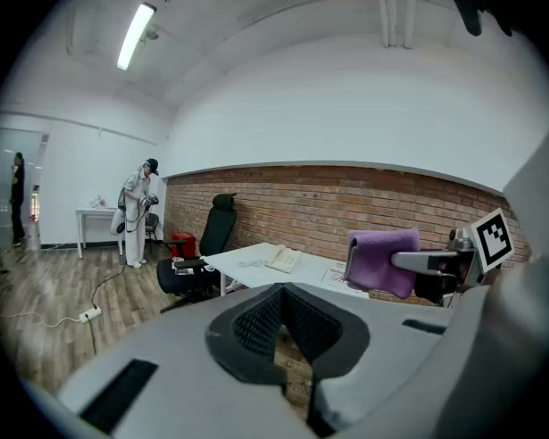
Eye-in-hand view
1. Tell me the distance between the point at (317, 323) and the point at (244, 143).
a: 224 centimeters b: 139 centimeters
b
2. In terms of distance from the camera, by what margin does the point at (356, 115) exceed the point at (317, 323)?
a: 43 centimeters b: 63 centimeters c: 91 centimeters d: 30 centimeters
b
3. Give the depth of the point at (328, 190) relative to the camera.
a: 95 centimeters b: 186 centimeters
a
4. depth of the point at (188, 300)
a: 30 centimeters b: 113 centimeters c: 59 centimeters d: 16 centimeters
b
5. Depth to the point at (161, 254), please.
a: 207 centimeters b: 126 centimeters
a
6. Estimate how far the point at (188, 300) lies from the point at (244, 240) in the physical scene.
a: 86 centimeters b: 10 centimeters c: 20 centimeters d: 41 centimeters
a
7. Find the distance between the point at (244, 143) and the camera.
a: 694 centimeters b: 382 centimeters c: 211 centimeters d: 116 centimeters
d
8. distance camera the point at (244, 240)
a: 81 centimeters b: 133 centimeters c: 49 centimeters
b
